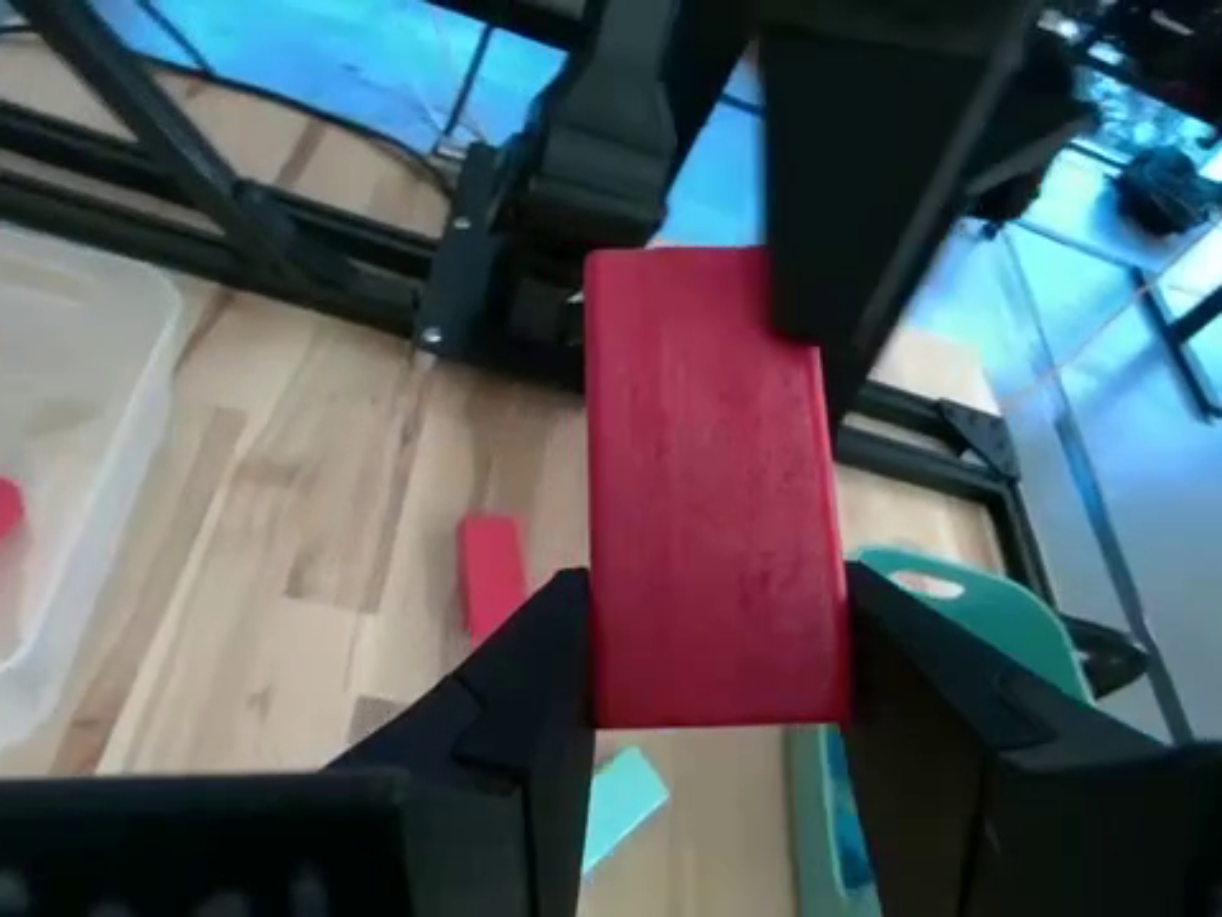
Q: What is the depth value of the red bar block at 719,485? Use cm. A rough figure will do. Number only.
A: 10
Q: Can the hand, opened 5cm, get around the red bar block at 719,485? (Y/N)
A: Y
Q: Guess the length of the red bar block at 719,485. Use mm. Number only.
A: 59
